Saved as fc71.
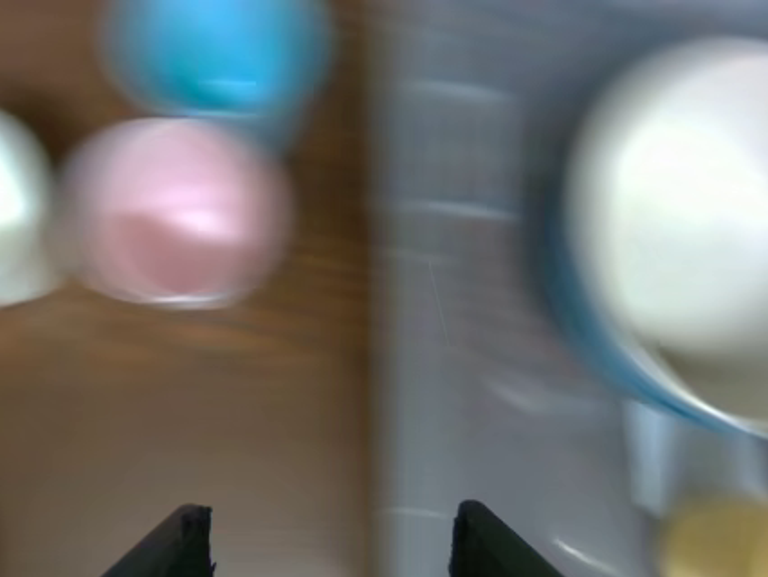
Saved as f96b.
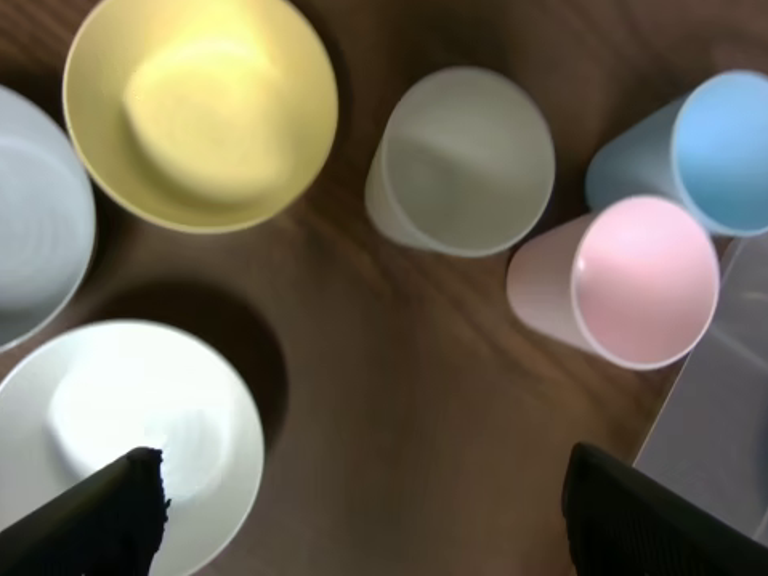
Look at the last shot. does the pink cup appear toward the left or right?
right
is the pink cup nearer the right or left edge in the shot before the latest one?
left
